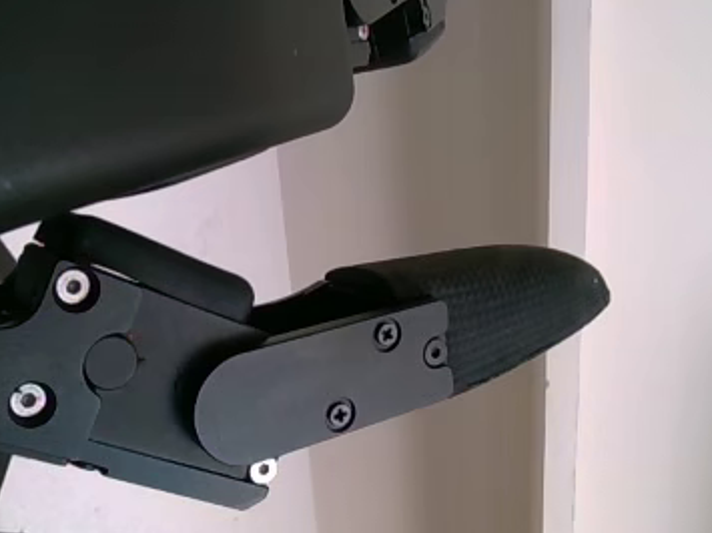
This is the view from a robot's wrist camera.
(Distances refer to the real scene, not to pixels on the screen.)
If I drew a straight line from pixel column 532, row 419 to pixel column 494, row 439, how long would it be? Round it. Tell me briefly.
About 4 cm apart.
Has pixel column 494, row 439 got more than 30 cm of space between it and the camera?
yes
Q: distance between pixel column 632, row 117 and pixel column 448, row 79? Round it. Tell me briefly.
It's about 13 cm.
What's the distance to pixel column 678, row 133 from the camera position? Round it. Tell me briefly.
Approximately 56 cm.
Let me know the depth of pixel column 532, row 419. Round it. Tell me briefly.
Estimated at 63 cm.
